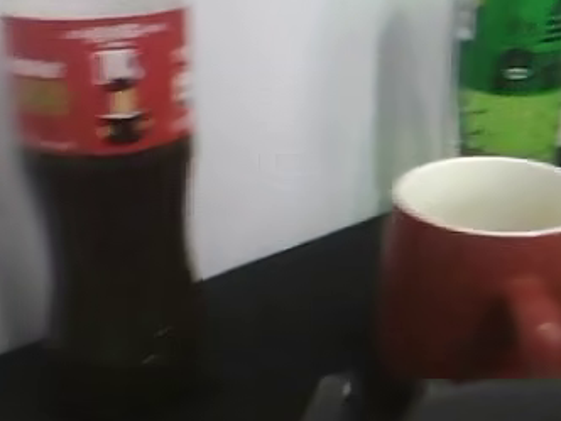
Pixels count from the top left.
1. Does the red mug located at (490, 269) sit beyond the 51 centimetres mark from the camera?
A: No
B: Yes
A
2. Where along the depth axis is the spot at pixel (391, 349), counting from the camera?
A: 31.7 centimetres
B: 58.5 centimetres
A
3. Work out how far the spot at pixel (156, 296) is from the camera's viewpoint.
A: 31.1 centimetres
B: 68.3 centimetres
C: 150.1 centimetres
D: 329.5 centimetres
A
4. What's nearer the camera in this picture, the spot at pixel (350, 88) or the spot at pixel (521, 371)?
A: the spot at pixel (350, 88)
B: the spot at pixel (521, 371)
B
